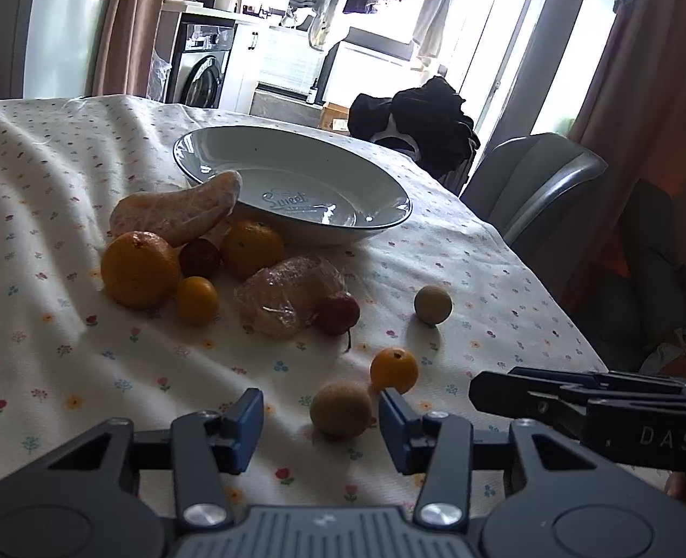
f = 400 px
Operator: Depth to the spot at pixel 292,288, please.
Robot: Approx. 22.0 centimeters.
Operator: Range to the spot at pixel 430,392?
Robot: Approx. 21.4 centimeters.
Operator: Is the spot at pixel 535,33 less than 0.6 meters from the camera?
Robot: No.
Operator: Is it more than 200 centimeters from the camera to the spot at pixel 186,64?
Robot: No.
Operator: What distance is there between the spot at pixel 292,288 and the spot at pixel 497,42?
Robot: Approx. 187.1 centimeters.
